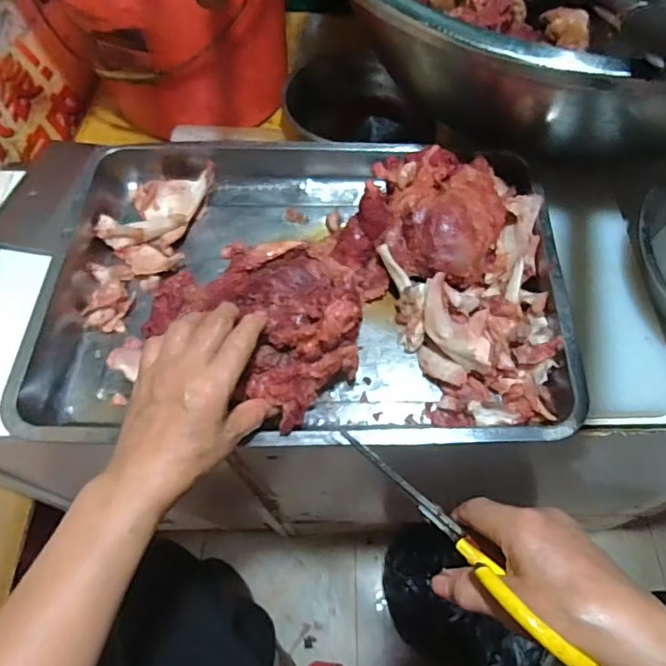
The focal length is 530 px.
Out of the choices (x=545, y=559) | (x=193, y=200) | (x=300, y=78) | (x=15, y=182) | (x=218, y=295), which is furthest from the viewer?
(x=300, y=78)

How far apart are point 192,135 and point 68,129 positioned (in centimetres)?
26.1

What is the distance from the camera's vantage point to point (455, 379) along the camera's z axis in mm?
474

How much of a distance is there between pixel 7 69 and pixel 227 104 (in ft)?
0.948

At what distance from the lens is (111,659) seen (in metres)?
0.555

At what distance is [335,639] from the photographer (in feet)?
3.330

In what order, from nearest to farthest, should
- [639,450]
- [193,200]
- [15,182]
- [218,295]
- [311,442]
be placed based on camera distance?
[311,442] < [218,295] < [193,200] < [15,182] < [639,450]

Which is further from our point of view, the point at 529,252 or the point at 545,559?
the point at 529,252

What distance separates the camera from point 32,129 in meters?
0.801

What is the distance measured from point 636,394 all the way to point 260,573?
831mm

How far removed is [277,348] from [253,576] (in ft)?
2.557

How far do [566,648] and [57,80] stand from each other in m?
0.991

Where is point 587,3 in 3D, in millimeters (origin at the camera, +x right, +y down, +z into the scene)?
(335, -431, 654)

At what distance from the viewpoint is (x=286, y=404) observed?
0.425 metres

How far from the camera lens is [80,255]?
58.1cm

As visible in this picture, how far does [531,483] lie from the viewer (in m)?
1.099

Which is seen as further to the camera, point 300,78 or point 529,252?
point 300,78

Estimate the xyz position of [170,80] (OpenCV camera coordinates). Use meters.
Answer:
(-0.225, -0.362, 0.768)

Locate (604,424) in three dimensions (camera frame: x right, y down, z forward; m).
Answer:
(0.270, 0.089, 0.501)

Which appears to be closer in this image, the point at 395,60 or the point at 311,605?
the point at 395,60

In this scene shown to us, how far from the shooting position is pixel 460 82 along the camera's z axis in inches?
22.87

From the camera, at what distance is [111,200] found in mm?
615

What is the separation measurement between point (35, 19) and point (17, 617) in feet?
2.744
